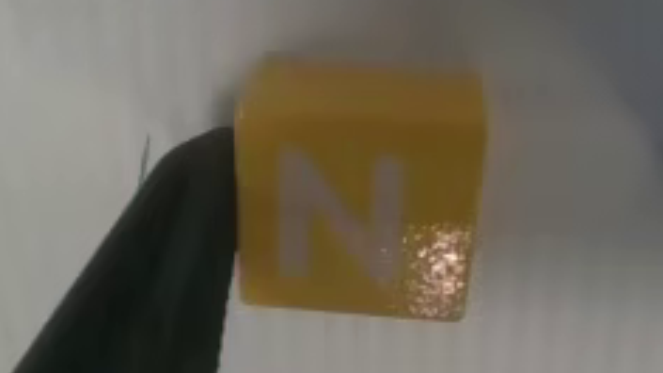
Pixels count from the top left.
Question: How much jaw opening does the block @ (356, 137) require?
Answer: Probably around 3.2 centimeters.

